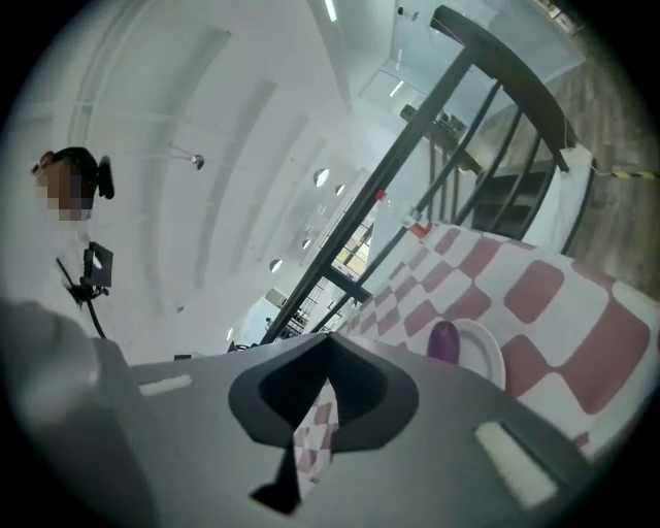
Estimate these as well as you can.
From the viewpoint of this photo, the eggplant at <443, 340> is 184 millimeters away.
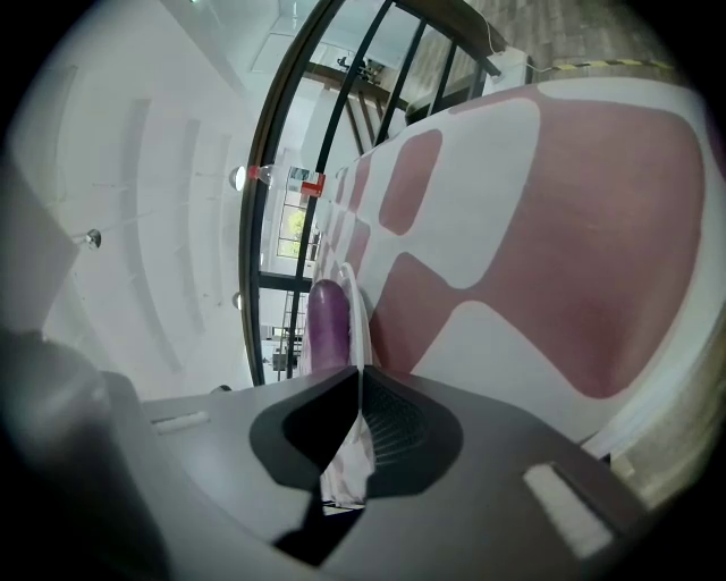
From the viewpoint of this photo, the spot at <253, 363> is 856 millimeters away.
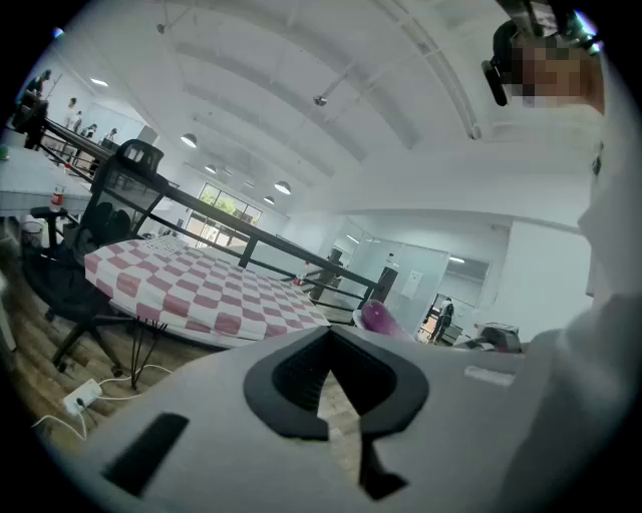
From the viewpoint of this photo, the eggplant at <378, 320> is 221 millimeters away.
